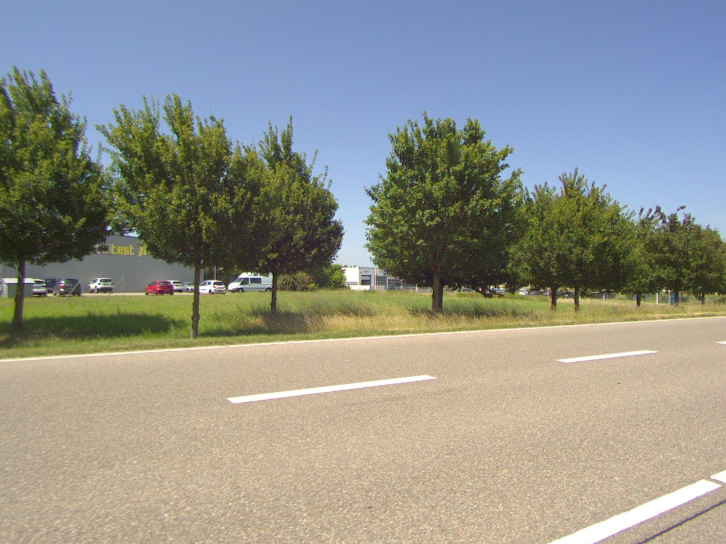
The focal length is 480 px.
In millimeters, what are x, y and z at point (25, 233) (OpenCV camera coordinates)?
(-10348, -1132, 14127)

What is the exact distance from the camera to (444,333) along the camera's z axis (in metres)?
11.5

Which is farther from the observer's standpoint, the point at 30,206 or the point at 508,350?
the point at 30,206

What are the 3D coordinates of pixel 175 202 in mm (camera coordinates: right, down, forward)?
(-4957, -1765, 12410)

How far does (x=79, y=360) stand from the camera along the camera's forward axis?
7.17 meters

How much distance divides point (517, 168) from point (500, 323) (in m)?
8.23

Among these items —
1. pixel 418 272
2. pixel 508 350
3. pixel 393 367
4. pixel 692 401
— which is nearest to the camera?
pixel 692 401

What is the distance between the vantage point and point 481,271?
80.7 feet

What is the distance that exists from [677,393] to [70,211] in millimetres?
16763

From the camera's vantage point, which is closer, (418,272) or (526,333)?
(526,333)

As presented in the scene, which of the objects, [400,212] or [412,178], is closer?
[412,178]

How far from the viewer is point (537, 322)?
1465cm

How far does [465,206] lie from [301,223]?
739cm

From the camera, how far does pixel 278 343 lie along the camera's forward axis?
365 inches

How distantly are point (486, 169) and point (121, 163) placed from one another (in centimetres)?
1240

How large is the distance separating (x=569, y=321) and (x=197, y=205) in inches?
446

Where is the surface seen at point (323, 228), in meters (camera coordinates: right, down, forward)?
(-1.66, -1.76, 20.01)

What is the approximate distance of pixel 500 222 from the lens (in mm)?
18498

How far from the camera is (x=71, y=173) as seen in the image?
15.4 meters

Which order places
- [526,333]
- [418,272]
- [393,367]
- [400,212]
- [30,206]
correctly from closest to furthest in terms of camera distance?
[393,367], [526,333], [30,206], [400,212], [418,272]

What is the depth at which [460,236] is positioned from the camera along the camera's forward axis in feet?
58.7

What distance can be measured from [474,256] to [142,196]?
16.0m

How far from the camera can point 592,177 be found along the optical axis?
26.2 metres
